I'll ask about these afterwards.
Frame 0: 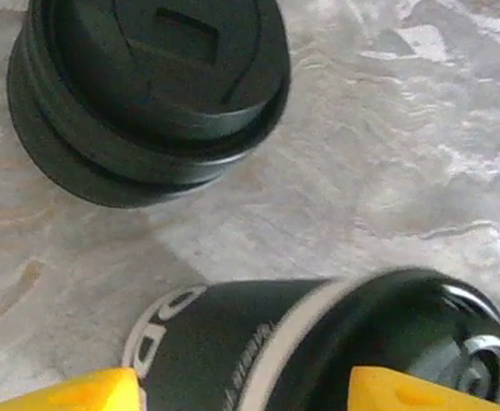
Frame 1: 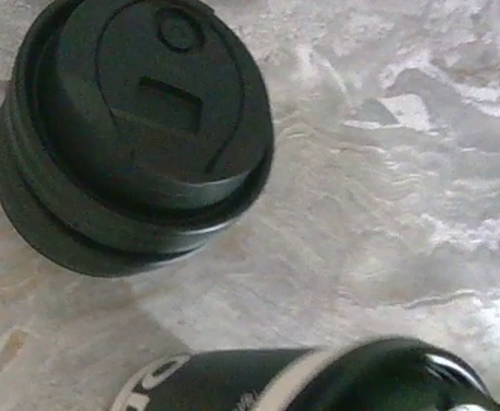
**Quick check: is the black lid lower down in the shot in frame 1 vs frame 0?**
yes

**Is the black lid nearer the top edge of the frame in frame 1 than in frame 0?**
no

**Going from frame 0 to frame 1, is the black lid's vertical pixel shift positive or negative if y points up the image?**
negative

